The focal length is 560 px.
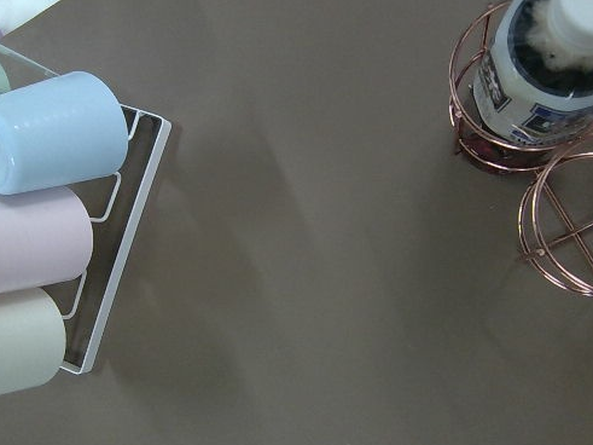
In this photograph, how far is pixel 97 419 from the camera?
47.6cm

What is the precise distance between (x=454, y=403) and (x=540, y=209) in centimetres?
15.1

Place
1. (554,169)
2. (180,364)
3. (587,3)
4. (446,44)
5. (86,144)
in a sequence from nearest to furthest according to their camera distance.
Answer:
(587,3) < (86,144) < (554,169) < (446,44) < (180,364)

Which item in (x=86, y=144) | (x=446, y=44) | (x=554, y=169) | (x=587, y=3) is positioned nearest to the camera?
(x=587, y=3)

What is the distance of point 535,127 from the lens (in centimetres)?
27.3

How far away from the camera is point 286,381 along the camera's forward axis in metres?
0.436

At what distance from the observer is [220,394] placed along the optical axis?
0.449 metres

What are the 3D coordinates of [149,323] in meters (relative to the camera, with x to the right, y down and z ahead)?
(-0.124, 0.085, 0.473)

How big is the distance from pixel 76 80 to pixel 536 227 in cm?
30.3

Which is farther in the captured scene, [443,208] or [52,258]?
[443,208]

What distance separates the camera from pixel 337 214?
44.0 cm

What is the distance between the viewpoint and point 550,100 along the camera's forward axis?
241 mm

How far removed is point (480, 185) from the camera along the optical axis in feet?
1.358

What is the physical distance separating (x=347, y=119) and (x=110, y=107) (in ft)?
0.584

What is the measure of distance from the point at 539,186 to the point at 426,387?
0.594ft

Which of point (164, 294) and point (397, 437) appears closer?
point (397, 437)

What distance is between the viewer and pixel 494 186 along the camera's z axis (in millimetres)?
411

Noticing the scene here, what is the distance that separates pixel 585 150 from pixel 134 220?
356 millimetres

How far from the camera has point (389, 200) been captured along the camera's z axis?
16.95 inches

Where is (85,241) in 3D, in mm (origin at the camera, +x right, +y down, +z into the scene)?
(-148, 13, 393)

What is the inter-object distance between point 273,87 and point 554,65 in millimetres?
270

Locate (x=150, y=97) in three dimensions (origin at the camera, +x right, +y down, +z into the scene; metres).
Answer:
(-0.129, -0.110, 0.497)
